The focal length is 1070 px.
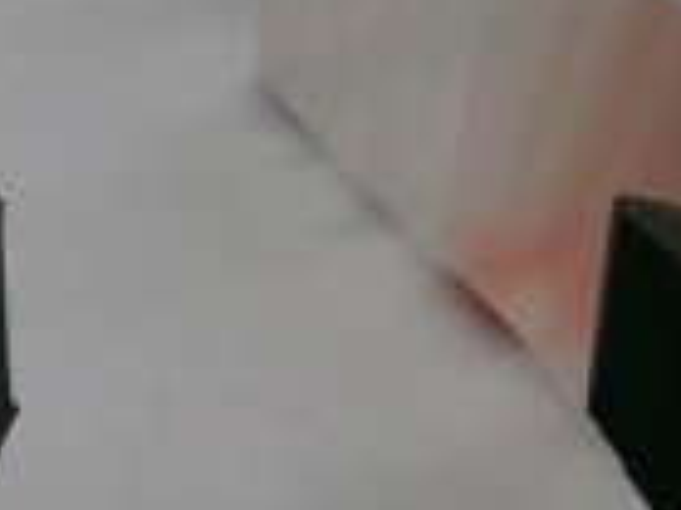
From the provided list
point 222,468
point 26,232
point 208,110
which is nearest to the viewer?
point 222,468

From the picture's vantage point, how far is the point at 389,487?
199mm

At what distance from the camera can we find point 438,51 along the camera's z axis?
0.205 m

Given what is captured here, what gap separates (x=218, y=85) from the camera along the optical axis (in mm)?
273

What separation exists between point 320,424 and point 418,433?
0.74 inches

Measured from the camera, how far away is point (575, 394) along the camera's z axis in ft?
0.701

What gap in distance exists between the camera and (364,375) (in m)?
0.216

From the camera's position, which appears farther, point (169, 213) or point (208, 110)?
point (208, 110)

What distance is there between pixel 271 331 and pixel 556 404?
0.191 feet

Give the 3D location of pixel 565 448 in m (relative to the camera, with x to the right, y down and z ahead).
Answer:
(0.042, 0.037, 0.212)

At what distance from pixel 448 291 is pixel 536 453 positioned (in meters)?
0.041

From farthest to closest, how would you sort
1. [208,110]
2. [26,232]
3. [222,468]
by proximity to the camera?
[208,110]
[26,232]
[222,468]

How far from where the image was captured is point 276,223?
24.1cm

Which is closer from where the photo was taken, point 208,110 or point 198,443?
point 198,443

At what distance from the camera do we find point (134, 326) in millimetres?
214

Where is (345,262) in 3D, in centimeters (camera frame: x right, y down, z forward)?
(0.0, 0.1, 23.7)

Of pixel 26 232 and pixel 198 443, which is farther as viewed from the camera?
pixel 26 232

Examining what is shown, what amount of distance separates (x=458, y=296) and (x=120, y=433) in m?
0.080

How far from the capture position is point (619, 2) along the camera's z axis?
0.531 ft

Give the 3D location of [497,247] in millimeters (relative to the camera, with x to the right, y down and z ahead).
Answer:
(30, -2, 214)

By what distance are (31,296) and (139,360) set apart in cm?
2.8

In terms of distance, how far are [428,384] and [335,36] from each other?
0.255 feet

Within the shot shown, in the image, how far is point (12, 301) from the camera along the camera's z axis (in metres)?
0.212
